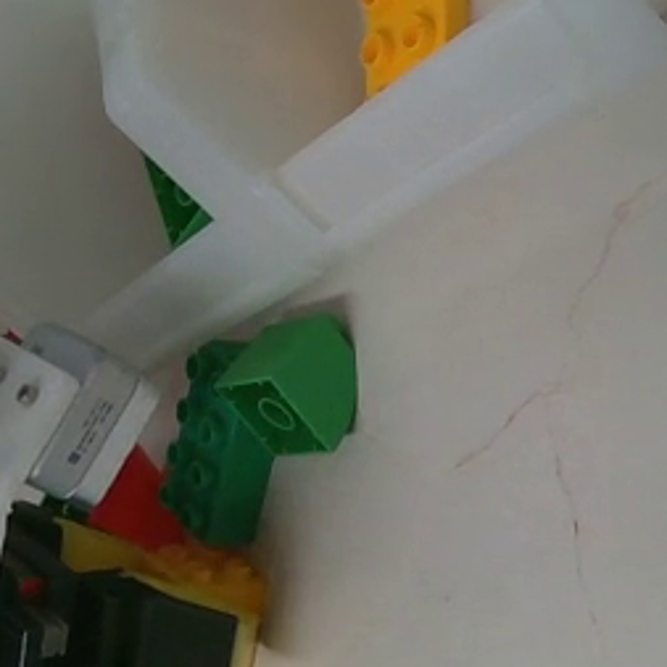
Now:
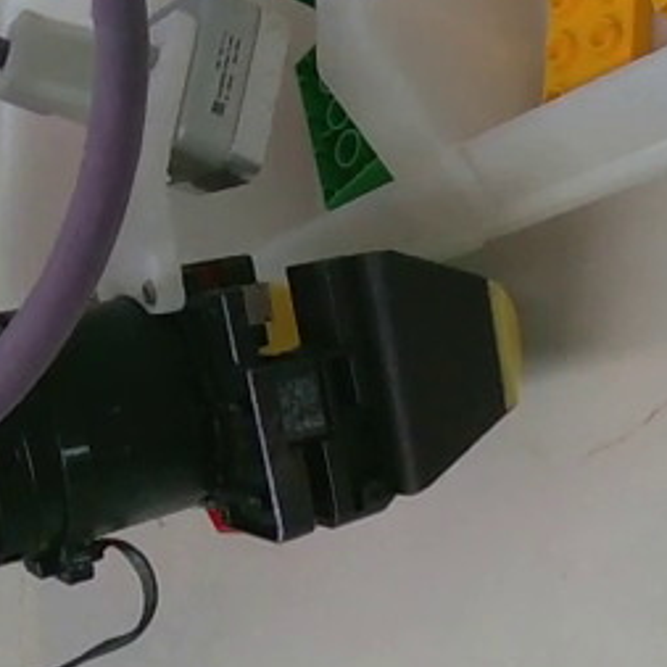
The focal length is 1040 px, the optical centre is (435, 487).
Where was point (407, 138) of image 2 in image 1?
[216, 164]
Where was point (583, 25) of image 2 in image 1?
[397, 22]
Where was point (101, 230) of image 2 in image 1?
moved
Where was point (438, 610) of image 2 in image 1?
[337, 647]
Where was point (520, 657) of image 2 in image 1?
out of view
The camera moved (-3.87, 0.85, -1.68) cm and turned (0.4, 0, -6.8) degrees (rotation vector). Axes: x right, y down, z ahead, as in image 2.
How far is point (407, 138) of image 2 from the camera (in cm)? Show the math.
In image 1: (216, 164)
Lens distortion: small
Without the rotation = (216, 164) rotated by (-0.4, 0, 6.8) degrees = (256, 148)
Parallax in x = 256 - 407 = -151 px
Pixels from centre = 256 - 435 = -179 px
Depth = (focal length * move right - pixels from centre * move ahead) / parallax = (1040 * (-3.87) - (-179) * (-1.68)) / (-151) = (-4024.8 - 300.72) / (-151) = -4325.52 / (-151) = 28.6 cm
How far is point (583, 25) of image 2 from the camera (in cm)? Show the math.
In image 1: (397, 22)
Lens distortion: small
Without the rotation = (397, 22) rotated by (-0.4, 0, 6.8) degrees = (452, 29)
Parallax in x = 452 - 583 = -131 px
Pixels from centre = 452 - 435 = 17 px
Depth = (focal length * move right - pixels from centre * move ahead) / parallax = (1040 * (-3.87) - 17 * (-1.68)) / (-131) = (-4024.8 - (-28.56)) / (-131) = -3996.24 / (-131) = 30.5 cm
